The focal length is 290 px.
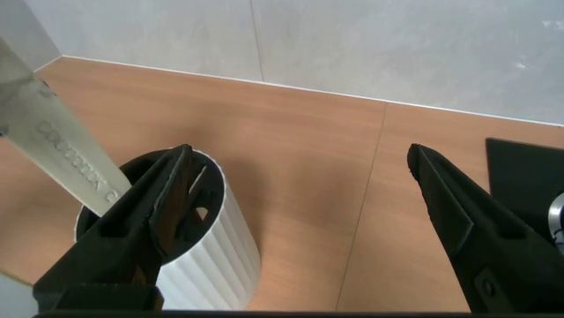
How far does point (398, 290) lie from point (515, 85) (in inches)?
16.18

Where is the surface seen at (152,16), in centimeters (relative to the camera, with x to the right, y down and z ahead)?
(-31.1, -34.6, 70.1)

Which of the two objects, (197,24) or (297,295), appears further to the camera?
(197,24)

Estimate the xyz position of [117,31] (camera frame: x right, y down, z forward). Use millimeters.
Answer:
(-447, -347, 786)

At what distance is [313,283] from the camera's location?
0.418 m

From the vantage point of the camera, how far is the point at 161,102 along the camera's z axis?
2.532 ft

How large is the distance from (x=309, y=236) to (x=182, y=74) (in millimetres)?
599

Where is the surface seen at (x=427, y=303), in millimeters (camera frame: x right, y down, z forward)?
(199, 196, 385)

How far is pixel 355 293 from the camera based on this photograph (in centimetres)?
40.4

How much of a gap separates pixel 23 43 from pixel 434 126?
1.147 m

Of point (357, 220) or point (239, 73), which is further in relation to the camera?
point (239, 73)

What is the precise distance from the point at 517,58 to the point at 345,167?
0.335 meters

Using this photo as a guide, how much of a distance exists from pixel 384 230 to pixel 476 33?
35.5 centimetres

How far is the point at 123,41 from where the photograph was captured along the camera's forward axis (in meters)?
0.807

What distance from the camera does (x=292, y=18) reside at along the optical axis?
0.570m

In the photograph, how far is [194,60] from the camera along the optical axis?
0.758 m

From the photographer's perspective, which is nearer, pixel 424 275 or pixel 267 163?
pixel 424 275

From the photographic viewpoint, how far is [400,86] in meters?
0.586

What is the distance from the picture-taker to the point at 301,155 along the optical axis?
1.939 ft

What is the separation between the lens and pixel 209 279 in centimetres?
28.8

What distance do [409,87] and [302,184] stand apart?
0.964 ft
